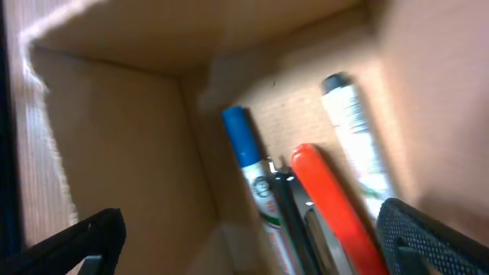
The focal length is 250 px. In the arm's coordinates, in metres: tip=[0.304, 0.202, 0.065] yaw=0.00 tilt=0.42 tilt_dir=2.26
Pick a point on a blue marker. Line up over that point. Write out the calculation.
Blue marker: at (244, 149)
Spot straight below the gripper: (271, 179)
Error right in the picture ≈ -0.017 m
Error up in the picture ≈ 0.019 m
Picture right, in the arm's axes = (cos(yaw), sin(yaw)) = (cos(0.00), sin(0.00)) = (1.000, 0.000)
Picture up, in the arm's axes = (-sin(yaw), cos(yaw)) = (0.000, 1.000)
Move = error right × picture right + error up × picture up = -0.017 × (1.000, 0.000) + 0.019 × (0.000, 1.000) = (-0.017, 0.019) m
Target = tip + move = (0.304, 0.202) + (-0.017, 0.019) = (0.287, 0.221) m
Distance to move = √((-0.017)² + 0.019²) = 0.025 m
Lined up already (within 0.02 m)? 0.025 ≥ 0.02, so no
